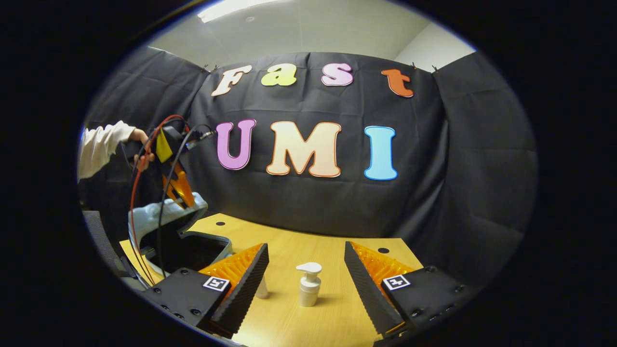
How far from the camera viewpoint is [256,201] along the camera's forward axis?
31.88 inches

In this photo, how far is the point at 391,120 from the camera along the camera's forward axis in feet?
2.338

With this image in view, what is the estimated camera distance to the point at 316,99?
802 mm

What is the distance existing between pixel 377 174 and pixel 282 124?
23.12 inches

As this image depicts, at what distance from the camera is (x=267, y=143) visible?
30.88 inches

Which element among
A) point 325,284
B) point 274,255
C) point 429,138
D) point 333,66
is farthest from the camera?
point 333,66

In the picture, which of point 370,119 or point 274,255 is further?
point 370,119

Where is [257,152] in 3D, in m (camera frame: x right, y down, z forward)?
(-0.284, -0.159, 0.788)

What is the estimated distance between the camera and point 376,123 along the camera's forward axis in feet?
2.396

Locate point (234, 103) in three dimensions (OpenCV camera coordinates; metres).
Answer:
(-0.495, -0.555, 0.816)

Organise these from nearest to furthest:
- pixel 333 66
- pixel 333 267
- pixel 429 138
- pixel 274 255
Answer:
pixel 333 267 → pixel 274 255 → pixel 429 138 → pixel 333 66

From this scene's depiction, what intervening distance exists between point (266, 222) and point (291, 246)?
0.853ft

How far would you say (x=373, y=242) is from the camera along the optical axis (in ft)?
2.225

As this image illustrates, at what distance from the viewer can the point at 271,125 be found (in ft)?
2.591

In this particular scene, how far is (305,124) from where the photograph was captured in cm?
78.7

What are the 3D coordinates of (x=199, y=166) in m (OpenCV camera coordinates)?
(-0.741, -0.084, 0.844)

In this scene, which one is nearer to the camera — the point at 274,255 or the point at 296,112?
the point at 274,255

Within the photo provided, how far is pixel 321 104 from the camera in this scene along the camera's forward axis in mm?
793

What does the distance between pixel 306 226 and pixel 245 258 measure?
2.342ft

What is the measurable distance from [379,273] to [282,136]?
79.7cm

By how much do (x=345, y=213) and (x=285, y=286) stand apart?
495 millimetres

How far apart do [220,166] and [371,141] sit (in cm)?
87.3

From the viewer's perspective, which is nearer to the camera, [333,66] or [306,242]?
[306,242]
